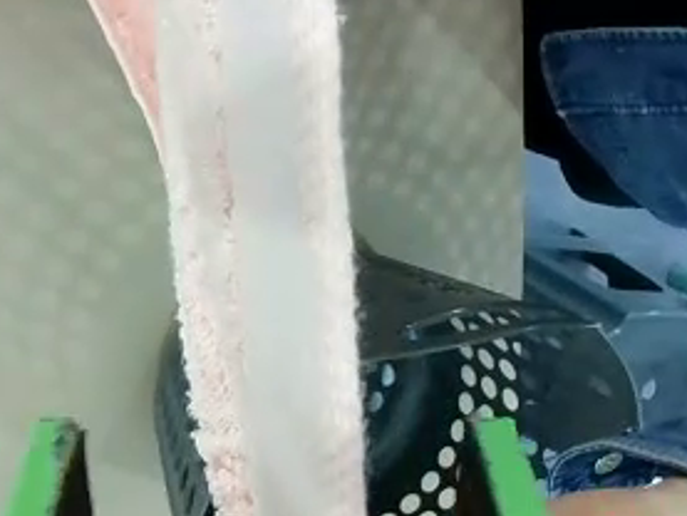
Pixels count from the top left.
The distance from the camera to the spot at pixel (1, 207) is 47.2cm.
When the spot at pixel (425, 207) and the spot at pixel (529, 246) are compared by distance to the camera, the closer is the spot at pixel (425, 207).
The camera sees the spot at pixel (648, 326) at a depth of 134.1cm.
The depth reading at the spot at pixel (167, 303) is 52.6cm.
